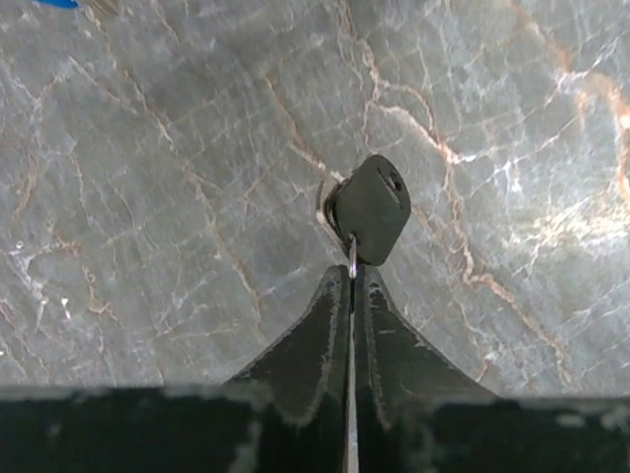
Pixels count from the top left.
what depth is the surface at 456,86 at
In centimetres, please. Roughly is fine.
22 cm
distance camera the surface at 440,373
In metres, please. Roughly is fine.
0.08 m
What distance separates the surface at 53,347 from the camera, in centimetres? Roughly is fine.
27 cm
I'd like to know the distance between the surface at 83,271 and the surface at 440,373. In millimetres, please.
216 mm
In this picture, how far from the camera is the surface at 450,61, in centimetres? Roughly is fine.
21 cm
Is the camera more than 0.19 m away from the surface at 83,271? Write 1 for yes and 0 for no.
1
